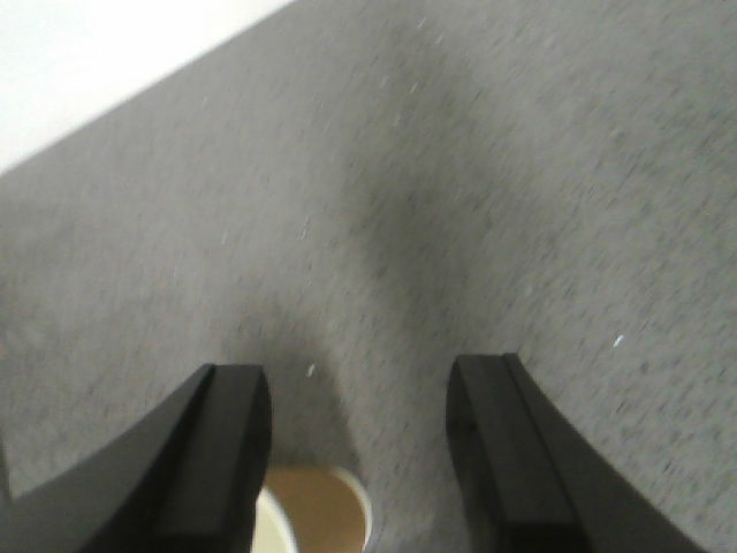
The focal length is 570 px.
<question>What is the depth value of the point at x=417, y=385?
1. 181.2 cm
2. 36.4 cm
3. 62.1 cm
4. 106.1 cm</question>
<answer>2</answer>
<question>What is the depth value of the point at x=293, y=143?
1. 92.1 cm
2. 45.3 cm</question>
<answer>2</answer>
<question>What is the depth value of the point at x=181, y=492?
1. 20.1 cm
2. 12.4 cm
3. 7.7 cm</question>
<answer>3</answer>
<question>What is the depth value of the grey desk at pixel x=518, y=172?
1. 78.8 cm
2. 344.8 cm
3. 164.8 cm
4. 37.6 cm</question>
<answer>4</answer>
